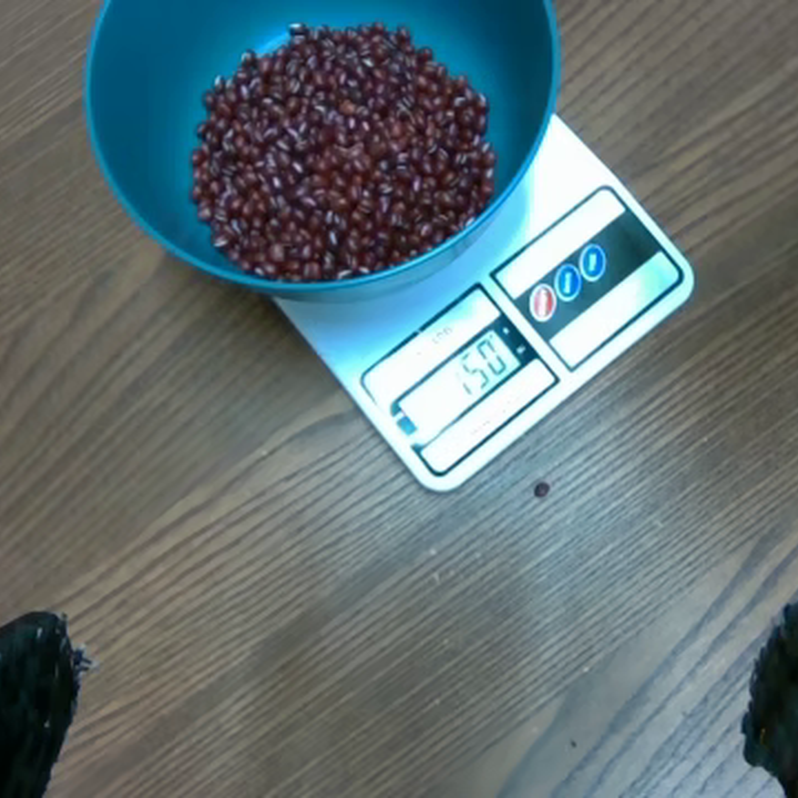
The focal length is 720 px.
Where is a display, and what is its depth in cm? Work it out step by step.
Position in the image: (484, 364)
Edge pixels: (410, 423), (507, 346)
Apparent size = √((507 − 410)² + (423 − 346)²) = 124 px
Actual size ≈ 5.3 cm
Distance from the camera = focal length × actual size ÷ apparent size = 720 × 5.3 ÷ 124 = 30.8 cm
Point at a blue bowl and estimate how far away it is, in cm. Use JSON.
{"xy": [169, 43], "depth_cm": 28.9}
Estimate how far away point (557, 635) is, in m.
0.301
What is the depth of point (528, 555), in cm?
30.9
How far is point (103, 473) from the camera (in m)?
0.327
